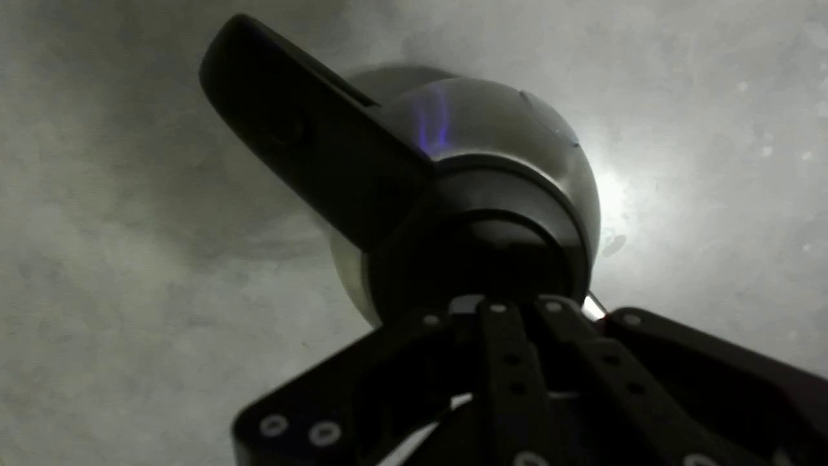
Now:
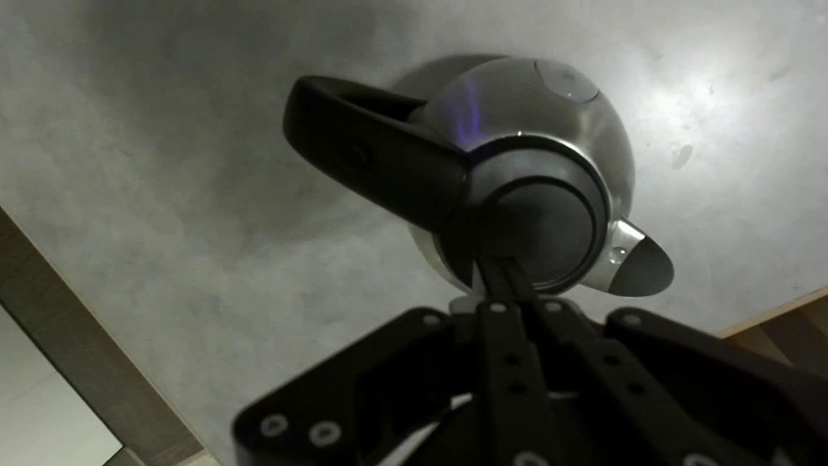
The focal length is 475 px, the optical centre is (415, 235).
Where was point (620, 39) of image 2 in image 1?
[587, 110]
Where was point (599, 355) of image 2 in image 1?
on the gripper
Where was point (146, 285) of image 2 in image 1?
out of view
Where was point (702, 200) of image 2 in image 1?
[621, 293]
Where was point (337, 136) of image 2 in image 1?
[270, 92]
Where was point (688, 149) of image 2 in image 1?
[622, 239]
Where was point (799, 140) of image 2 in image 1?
[718, 258]
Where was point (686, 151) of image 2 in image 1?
[619, 240]
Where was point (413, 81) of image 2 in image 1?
[367, 83]
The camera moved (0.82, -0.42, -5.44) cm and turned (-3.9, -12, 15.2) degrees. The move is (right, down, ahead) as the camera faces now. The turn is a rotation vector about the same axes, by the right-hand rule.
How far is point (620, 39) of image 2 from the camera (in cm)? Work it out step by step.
Same point in image 1: (587, 110)
Lens distortion: small
Corrected for the turn = (587, 110) rotated by (3.9, 12, -15.2) degrees = (665, 0)
Disparity in x = 665 - 620 = 45 px
Pixels from centre = 665 - 415 = 250 px
Depth = (focal length * move right - pixels from centre * move ahead) / disparity = (475 * 0.82 - 250 * (-5.44)) / 45 = (389.5 - (-1360)) / 45 = 1749.5 / 45 = 38.9 cm
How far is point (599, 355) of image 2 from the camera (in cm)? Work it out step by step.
Same point in image 1: it moves with the camera, so can't triangulate
Depth: about 9.9 cm
